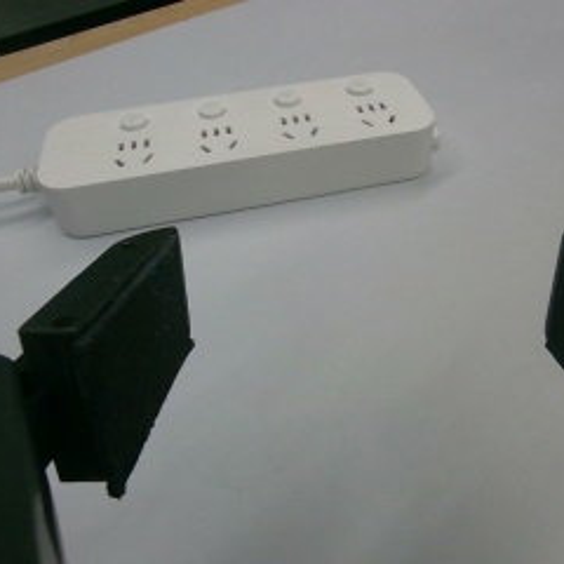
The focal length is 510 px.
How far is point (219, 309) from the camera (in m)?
0.227
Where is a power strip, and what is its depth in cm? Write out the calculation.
Pixel: (149, 165)
Endpoints: (39, 184), (432, 115)
Span in pixels = √((432 - 39)² + (184 - 115)²) = 399 px
Physical span ≈ 20.1 cm
Distance = focal length · physical span / span in pixels = 510 · 20.1 / 399 = 25.7 cm
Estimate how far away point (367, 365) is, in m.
0.205
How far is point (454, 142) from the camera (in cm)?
31.1
